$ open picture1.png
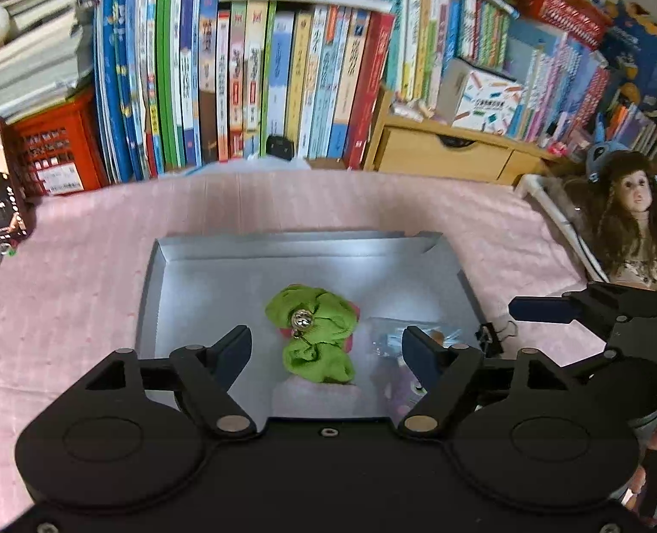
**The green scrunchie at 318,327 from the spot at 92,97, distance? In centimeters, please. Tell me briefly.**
Best guess: 36 centimetres.

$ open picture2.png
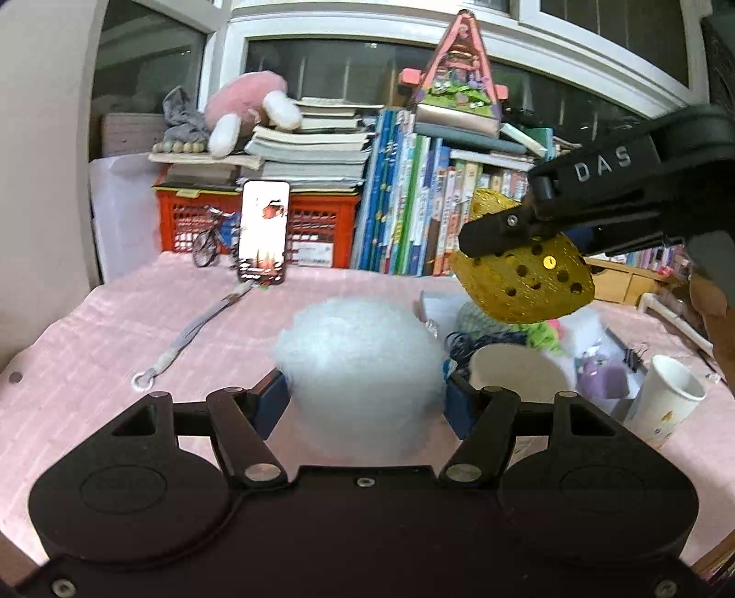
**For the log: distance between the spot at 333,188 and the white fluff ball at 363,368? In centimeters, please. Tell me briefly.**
Best guess: 44 centimetres.

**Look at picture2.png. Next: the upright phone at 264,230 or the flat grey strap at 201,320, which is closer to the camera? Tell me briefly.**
The flat grey strap.

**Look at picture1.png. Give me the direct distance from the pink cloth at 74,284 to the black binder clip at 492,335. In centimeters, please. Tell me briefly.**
Roughly 41 centimetres in a straight line.

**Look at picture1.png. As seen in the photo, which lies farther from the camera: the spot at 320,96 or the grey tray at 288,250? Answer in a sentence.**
The spot at 320,96 is the farther one.

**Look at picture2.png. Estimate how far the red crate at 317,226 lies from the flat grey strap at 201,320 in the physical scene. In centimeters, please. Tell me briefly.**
About 26 centimetres, straight-line.

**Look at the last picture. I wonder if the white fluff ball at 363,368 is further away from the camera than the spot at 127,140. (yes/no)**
No

